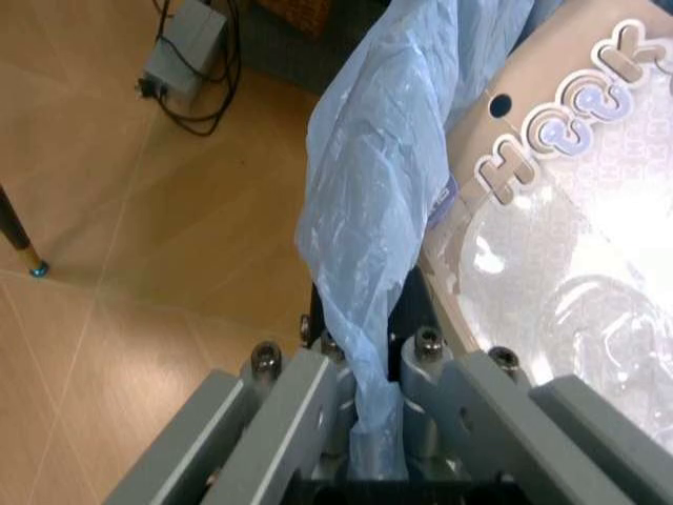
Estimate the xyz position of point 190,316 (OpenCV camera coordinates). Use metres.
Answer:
(-0.352, 0.113, 0.834)

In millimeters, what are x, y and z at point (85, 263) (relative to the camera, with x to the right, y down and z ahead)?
(-594, 16, 808)

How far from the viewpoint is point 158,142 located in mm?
931

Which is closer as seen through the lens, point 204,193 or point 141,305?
point 141,305

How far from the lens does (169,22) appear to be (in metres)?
1.025

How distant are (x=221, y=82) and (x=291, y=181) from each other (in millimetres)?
317

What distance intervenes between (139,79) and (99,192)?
27.0 centimetres

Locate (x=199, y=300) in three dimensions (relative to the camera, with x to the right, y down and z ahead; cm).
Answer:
(-33.6, 8.5, 84.7)

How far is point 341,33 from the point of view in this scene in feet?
3.383

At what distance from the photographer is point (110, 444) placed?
28.49 inches

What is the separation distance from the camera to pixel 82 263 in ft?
2.645

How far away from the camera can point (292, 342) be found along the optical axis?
0.858m

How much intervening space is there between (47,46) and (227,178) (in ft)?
1.830

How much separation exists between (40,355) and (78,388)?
0.099m

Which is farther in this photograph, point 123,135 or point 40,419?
point 123,135

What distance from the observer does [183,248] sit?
0.872 m

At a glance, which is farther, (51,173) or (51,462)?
(51,173)

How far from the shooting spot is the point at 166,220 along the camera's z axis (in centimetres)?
88.1

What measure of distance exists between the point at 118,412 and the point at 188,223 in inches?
14.37

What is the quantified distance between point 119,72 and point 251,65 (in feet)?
1.211

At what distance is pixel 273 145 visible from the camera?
1.014 metres
